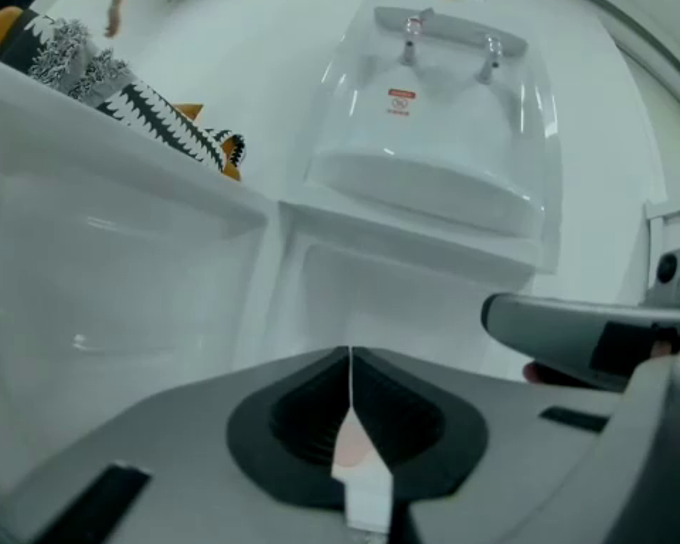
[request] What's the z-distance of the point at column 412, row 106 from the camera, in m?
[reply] 0.203 m
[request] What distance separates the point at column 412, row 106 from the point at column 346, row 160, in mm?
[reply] 137 mm
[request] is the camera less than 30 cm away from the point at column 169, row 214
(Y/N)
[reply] Y
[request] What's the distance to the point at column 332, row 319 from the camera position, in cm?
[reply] 39.8 cm
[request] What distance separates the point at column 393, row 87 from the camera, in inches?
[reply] 8.1 in
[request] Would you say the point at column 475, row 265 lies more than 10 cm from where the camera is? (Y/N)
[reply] Y
